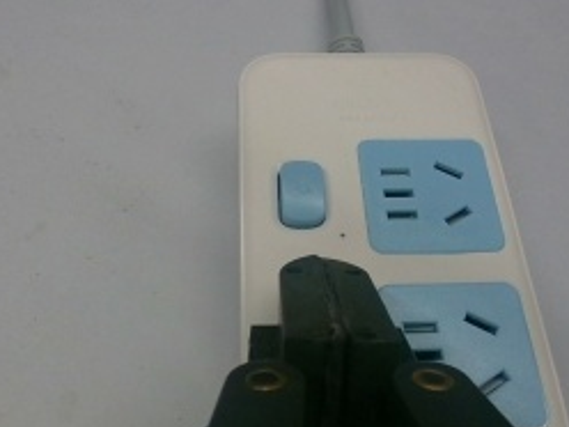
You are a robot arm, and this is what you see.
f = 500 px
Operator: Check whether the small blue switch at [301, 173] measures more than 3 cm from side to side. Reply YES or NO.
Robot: NO
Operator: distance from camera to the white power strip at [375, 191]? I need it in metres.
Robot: It's about 0.127 m away.
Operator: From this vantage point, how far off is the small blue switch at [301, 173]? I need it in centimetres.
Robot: Depth: 12.7 cm.
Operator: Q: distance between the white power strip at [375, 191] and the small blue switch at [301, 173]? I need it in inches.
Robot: About 0.8 in.
